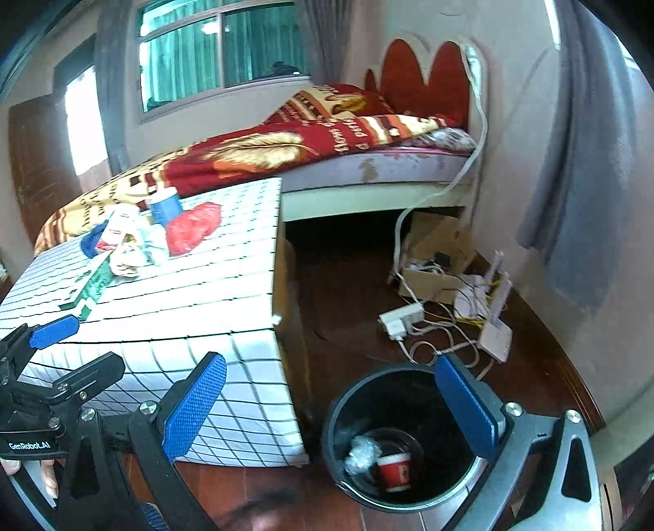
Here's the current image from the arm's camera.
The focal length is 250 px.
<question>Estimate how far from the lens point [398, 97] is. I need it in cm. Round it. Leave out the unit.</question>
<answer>111</answer>
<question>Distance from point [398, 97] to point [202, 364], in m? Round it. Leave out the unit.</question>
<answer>1.55</answer>
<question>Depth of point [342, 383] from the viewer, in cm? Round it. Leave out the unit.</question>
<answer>62</answer>
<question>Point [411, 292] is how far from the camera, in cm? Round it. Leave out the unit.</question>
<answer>77</answer>
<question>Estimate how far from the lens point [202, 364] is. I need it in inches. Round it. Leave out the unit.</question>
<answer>4</answer>
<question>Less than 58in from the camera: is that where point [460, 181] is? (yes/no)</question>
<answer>yes</answer>
